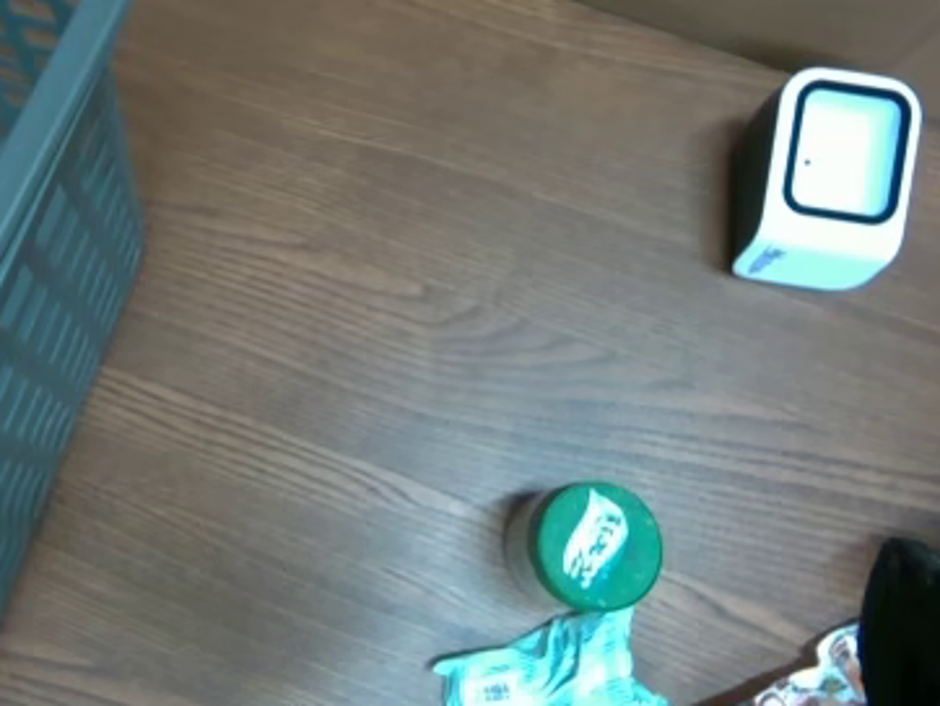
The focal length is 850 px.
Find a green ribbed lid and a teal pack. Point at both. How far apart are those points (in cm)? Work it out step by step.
Green ribbed lid: at (593, 533), depth: about 43.5 cm
Teal pack: at (549, 696), depth: about 46.7 cm
Gap across the image: about 10.2 cm
Depth gap = 46.7 - 43.5 = 3.2 cm
Straight-line distance = sqrt(gap across the image^2 + depth gap^2) = sqrt(10.2^2 + 3.2^2) = 10.7 cm
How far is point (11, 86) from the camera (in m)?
0.47
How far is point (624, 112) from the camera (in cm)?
60.9
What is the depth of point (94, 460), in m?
0.52
